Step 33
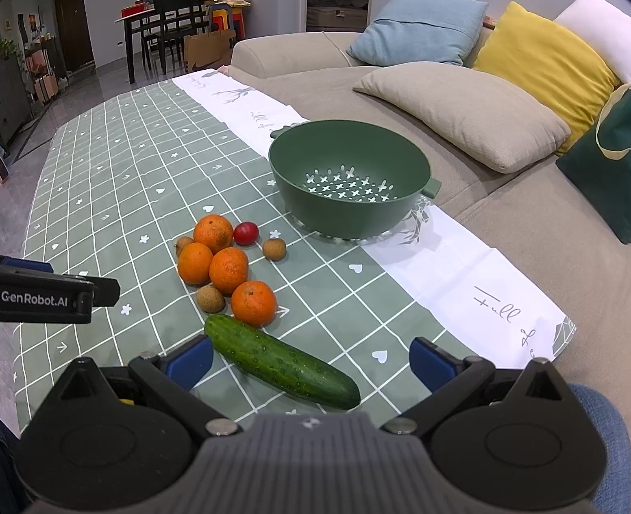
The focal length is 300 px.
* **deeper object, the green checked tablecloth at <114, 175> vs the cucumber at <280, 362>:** The green checked tablecloth.
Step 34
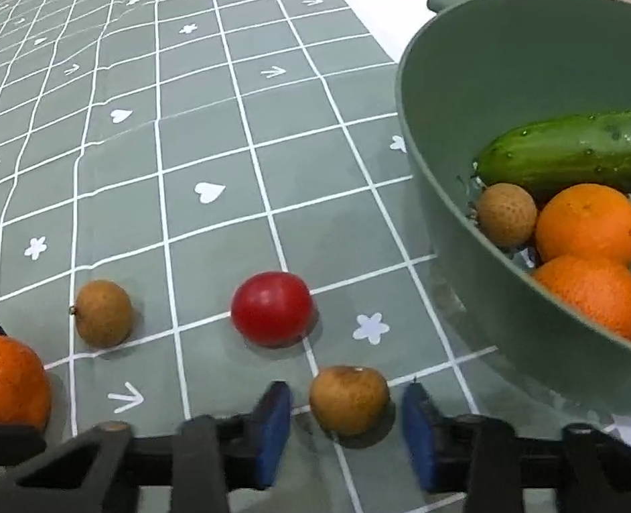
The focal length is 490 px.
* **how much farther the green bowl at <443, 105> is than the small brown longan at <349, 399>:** 34 mm.
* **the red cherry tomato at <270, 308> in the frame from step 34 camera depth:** 175 mm.
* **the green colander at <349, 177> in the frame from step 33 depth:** 450 mm.
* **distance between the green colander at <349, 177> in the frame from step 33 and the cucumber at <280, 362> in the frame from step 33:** 309 mm.
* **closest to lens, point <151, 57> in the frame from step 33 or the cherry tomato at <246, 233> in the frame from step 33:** The cherry tomato at <246, 233> in the frame from step 33.
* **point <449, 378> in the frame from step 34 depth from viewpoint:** 175 mm.
